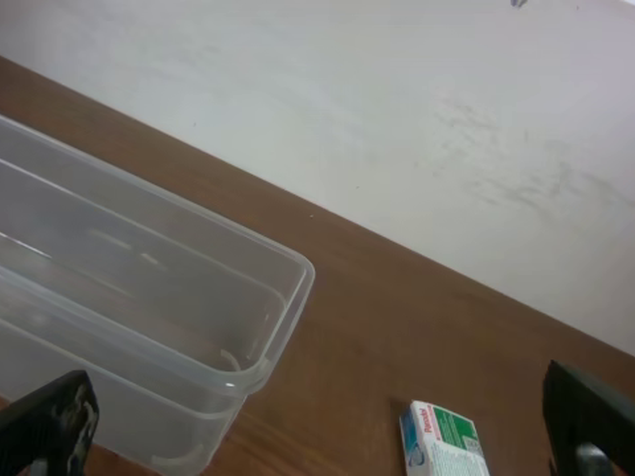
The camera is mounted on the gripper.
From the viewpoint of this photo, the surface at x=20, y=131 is 11.8 inches away.
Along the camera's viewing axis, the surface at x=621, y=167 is 21.6 inches out.
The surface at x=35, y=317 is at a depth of 7.7 inches.
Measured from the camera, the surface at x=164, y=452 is 9.0 inches away.
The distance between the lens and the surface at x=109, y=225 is 12.4 inches.
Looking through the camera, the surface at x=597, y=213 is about 22.7 inches away.
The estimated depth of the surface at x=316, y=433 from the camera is 11.9 inches.
